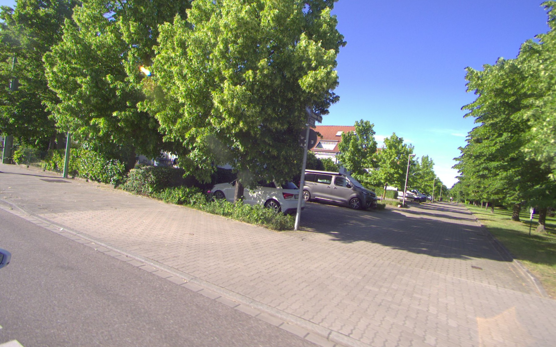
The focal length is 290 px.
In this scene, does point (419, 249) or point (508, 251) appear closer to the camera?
point (419, 249)

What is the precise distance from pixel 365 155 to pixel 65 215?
17748 millimetres

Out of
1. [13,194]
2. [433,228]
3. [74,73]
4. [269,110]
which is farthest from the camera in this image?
[433,228]

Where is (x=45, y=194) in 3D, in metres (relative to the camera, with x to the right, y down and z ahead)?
(-7.32, 0.39, 8.95)

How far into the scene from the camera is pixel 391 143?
28020 mm

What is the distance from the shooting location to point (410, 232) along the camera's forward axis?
10.5 metres

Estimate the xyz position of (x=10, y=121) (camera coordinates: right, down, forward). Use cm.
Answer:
(-1413, -302, 1503)

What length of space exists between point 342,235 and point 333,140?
4778cm

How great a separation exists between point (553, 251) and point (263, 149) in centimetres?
1072

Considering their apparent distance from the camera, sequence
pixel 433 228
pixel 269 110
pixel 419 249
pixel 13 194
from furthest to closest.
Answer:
1. pixel 433 228
2. pixel 13 194
3. pixel 419 249
4. pixel 269 110

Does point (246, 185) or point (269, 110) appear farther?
point (246, 185)

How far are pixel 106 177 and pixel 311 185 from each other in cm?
1102

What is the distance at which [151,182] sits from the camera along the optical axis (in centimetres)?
1106

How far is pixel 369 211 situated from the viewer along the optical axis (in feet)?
53.1

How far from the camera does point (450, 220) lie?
18.7 meters

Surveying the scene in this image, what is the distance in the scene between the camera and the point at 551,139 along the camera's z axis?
5.54 meters

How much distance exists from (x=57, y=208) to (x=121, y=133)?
14.0 ft

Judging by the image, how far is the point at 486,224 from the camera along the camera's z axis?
18.1 metres

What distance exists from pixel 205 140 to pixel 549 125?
7267 millimetres

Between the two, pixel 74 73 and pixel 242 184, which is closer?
pixel 242 184

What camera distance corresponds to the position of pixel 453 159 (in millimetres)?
26626

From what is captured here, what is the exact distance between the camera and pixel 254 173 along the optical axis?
8.83 m

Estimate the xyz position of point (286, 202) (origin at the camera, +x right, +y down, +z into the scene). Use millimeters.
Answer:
(255, 708, 9935)
